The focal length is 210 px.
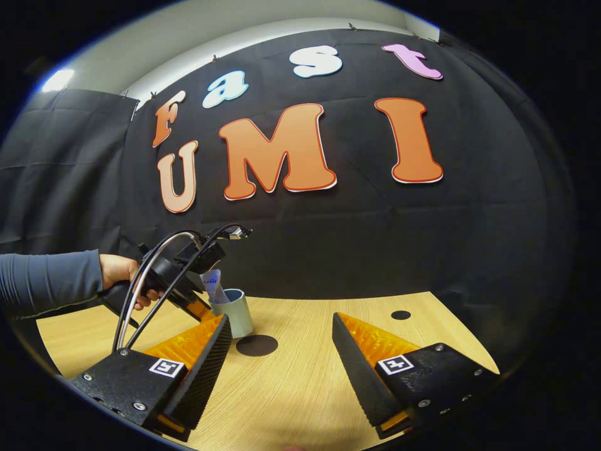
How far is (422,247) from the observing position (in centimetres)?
48.3

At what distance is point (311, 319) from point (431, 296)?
1.215ft

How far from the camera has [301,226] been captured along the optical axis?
1.872 ft

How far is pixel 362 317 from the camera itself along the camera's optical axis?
44.8 centimetres

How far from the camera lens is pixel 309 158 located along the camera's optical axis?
1.736ft

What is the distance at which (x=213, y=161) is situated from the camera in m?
0.619

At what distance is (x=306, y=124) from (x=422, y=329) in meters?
0.675

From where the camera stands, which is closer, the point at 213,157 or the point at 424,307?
the point at 424,307

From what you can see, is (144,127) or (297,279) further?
(144,127)

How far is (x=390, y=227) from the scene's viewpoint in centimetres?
50.2

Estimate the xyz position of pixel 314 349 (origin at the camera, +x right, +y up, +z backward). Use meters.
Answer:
(0.037, -0.281, -0.332)

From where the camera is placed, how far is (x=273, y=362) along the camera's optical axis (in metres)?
0.291

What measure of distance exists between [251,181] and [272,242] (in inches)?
8.81

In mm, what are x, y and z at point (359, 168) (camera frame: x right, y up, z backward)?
(159, 172, -500)

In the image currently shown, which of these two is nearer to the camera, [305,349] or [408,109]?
[305,349]

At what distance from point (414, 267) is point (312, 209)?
355 mm

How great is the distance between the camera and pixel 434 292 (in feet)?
1.602
